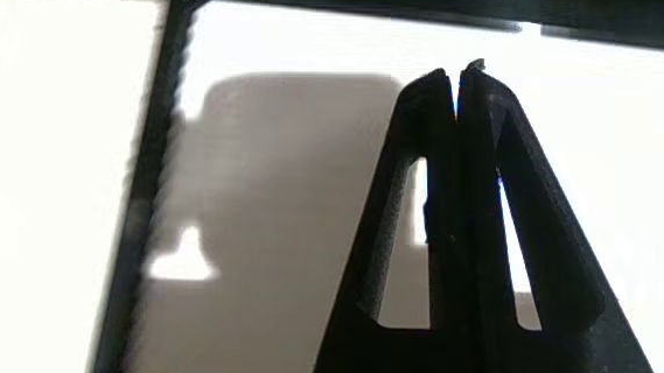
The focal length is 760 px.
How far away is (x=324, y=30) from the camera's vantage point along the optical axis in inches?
7.42

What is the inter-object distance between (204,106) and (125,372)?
0.065 m

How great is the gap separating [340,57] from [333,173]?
0.095 feet

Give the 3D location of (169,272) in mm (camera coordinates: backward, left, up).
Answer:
(-183, 38, -20)

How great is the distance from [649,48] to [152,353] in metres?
0.139

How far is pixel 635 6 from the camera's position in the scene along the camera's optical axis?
182mm

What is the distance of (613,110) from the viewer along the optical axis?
17.8 centimetres

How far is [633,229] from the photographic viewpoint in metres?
0.173

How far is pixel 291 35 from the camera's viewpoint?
0.189m

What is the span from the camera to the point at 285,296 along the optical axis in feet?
0.585

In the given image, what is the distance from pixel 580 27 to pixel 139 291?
0.408 ft

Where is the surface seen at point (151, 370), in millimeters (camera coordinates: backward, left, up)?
(-179, 41, -41)

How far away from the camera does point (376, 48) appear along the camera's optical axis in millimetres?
186

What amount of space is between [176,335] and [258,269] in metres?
0.024

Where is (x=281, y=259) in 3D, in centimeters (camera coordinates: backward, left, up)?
(-18.0, 1.1, -1.7)

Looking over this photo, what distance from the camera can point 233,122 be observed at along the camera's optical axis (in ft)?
0.615

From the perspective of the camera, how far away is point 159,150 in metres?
0.187

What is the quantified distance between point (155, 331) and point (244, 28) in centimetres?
7.6
